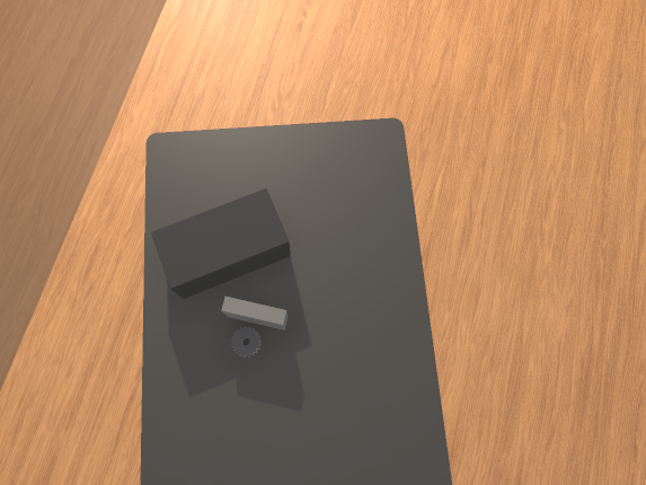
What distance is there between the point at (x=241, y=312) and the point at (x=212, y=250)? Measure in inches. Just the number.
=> 3.7
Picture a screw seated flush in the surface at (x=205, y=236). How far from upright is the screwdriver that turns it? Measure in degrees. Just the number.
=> 0
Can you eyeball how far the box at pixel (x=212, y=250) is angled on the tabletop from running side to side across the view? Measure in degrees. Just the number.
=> 23
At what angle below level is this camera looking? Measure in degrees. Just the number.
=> 75
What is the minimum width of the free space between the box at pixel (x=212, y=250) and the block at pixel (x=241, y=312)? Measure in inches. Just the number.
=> 1.3
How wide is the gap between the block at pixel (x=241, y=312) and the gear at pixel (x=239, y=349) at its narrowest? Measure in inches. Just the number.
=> 0.3
